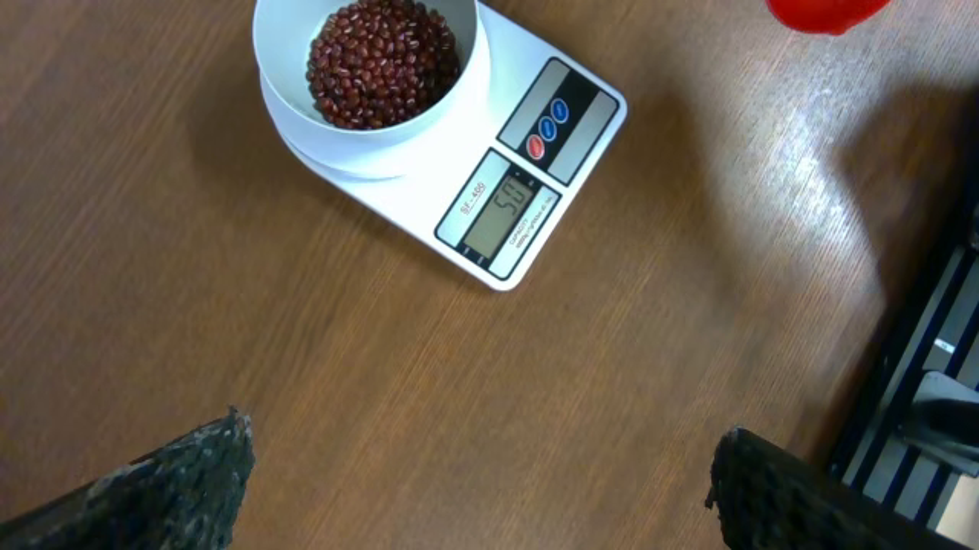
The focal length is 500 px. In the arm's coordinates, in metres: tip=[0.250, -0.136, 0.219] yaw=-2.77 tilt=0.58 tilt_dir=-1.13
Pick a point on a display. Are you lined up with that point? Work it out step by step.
Display: pixel (508, 203)
Going straight down, the gripper lands at: (504, 371)
Offset right in the image ≈ 0.001 m
Offset up in the image ≈ 0.106 m
Image right, in the arm's axes = (cos(yaw), sin(yaw)) = (cos(-2.77), sin(-2.77)) = (-0.932, -0.363)
Image up, in the arm's axes = (-sin(yaw), cos(yaw)) = (0.363, -0.932)
Move = offset right × image right + offset up × image up = 0.001 × (-0.932, -0.363) + 0.106 × (0.363, -0.932) = (0.038, -0.099) m
Goal = tip + move = (0.250, -0.136) + (0.038, -0.099) = (0.288, -0.235) m
Distance to move = √(0.038² + (-0.099)²) = 0.106 m
Lined up (within 0.02 m)? 0.106 ≥ 0.02, so no
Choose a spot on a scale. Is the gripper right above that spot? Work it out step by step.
Scale: pixel (505, 159)
Going straight down, the gripper lands at: (504, 371)
Offset right in the image ≈ 0.000 m
Offset up in the image ≈ 0.134 m
Image right, in the arm's axes = (cos(yaw), sin(yaw)) = (cos(-2.77), sin(-2.77)) = (-0.932, -0.363)
Image up, in the arm's axes = (-sin(yaw), cos(yaw)) = (0.363, -0.932)
Move = offset right × image right + offset up × image up = 0.000 × (-0.932, -0.363) + 0.134 × (0.363, -0.932) = (0.049, -0.125) m
Goal = tip + move = (0.250, -0.136) + (0.049, -0.125) = (0.299, -0.261) m
Distance to move = √(0.049² + (-0.125)²) = 0.134 m
Lined up (within 0.02 m)? 0.134 ≥ 0.02, so no
